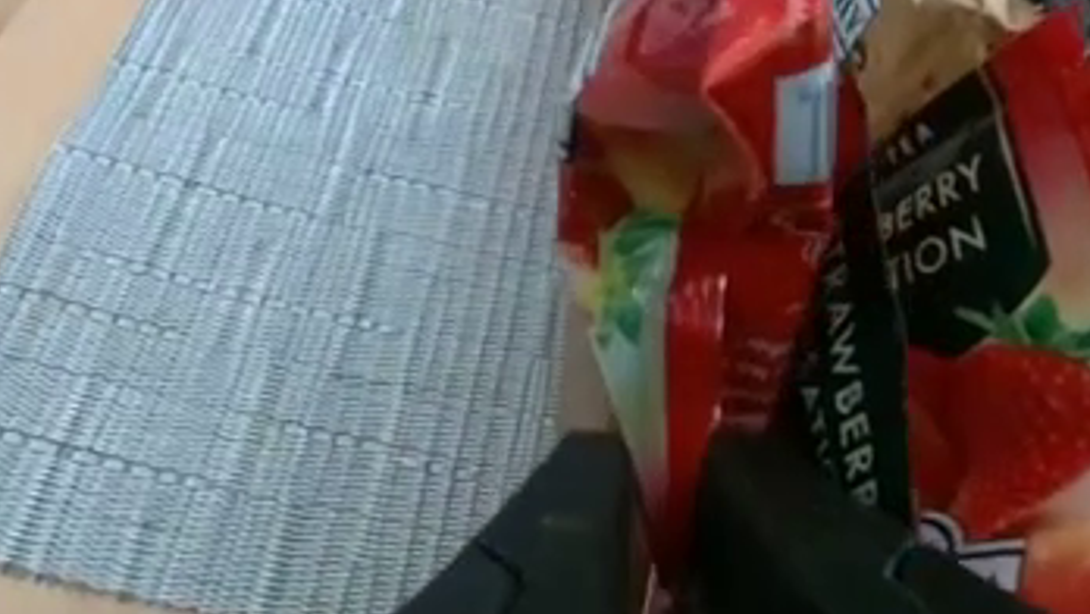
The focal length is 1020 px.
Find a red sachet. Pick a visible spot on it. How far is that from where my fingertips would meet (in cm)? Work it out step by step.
Where the fingertips would meet: pixel (660, 454), depth ≈ 10.9 cm
Red sachet: pixel (700, 120), depth ≈ 10.0 cm
Forward = object depth − fingertip depth = 10.0 − 10.9 = -0.9 cm
Right of the fingertips ≈ 0.3 cm
Down from the fingertips ≈ -3.4 cm
Straight-line distance = √(forward² + right² + down²) = √((-0.9)² + 0.3² + (-3.4)²) = 3.5 cm
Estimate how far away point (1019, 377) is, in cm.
11.3
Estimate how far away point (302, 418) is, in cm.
17.2
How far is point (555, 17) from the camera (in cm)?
23.2
